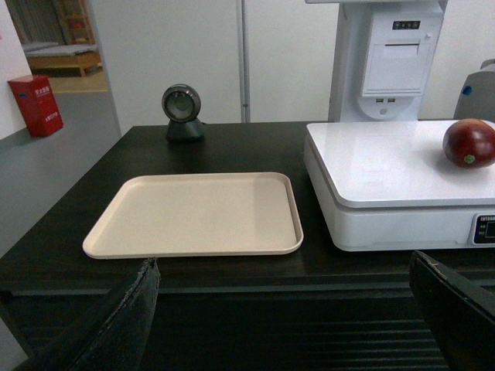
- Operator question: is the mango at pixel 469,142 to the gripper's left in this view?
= No
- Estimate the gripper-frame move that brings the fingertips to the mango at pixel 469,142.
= 26.9 cm to the right, 7.7 cm down and 29.5 cm forward
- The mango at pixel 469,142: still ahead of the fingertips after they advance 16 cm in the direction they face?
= Yes
